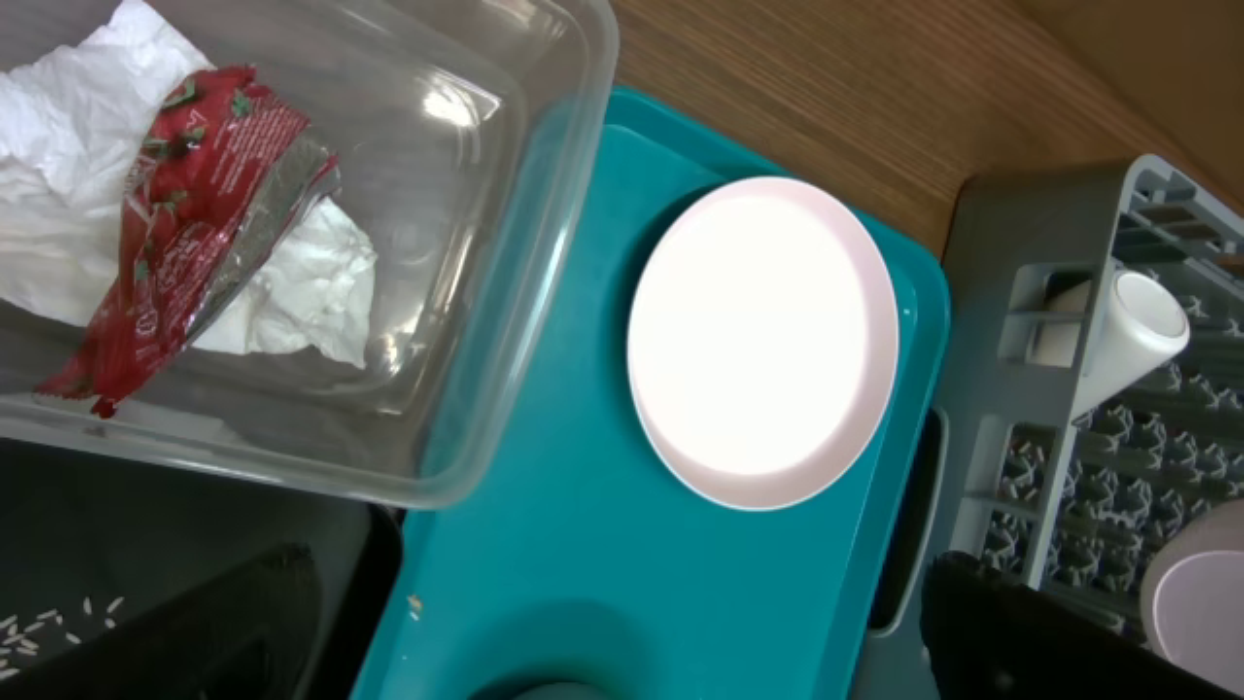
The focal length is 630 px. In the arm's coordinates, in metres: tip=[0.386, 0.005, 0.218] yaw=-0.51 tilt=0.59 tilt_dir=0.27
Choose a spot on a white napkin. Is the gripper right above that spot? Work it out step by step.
White napkin: pixel (80, 100)
Going straight down, the gripper lands at: (459, 432)
Offset right in the picture: about -0.116 m
Offset up in the picture: about 0.113 m
Picture right, in the arm's axes = (cos(yaw), sin(yaw)) = (cos(-0.51), sin(-0.51)) = (0.873, -0.488)
Picture up, in the arm's axes = (-sin(yaw), cos(yaw)) = (0.488, 0.873)
Move = offset right * picture right + offset up * picture up = -0.116 * (0.873, -0.488) + 0.113 * (0.488, 0.873) = (-0.046, 0.155) m
Target = tip + move = (0.386, 0.005) + (-0.046, 0.155) = (0.340, 0.160) m
Length of the move = sqrt((-0.046)^2 + 0.155^2) = 0.162 m
Lined up (within 0.02 m)? 0.162 >= 0.02, so no
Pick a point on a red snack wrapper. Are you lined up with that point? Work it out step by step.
Red snack wrapper: pixel (230, 174)
Going straight down, the gripper lands at: (459, 432)
Offset right in the picture: about -0.069 m
Offset up in the picture: about 0.086 m
Picture right, in the arm's axes = (cos(yaw), sin(yaw)) = (cos(-0.51), sin(-0.51)) = (0.873, -0.488)
Picture up, in the arm's axes = (-sin(yaw), cos(yaw)) = (0.488, 0.873)
Move = offset right * picture right + offset up * picture up = -0.069 * (0.873, -0.488) + 0.086 * (0.488, 0.873) = (-0.018, 0.109) m
Target = tip + move = (0.386, 0.005) + (-0.018, 0.109) = (0.368, 0.114) m
Length of the move = sqrt((-0.018)^2 + 0.109^2) = 0.110 m
Lined up (within 0.02 m)? 0.110 >= 0.02, so no
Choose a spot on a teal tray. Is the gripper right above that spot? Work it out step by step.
Teal tray: pixel (593, 580)
Going straight down, the gripper lands at: (459, 432)
Offset right in the picture: about 0.090 m
Offset up in the picture: about -0.104 m
Picture right, in the arm's axes = (cos(yaw), sin(yaw)) = (cos(-0.51), sin(-0.51)) = (0.873, -0.488)
Picture up, in the arm's axes = (-sin(yaw), cos(yaw)) = (0.488, 0.873)
Move = offset right * picture right + offset up * picture up = 0.090 * (0.873, -0.488) + (-0.104) * (0.488, 0.873) = (0.028, -0.135) m
Target = tip + move = (0.386, 0.005) + (0.028, -0.135) = (0.414, -0.130) m
Length of the move = sqrt(0.028^2 + (-0.135)^2) = 0.138 m
Lined up (within 0.02 m)? 0.138 >= 0.02, so no
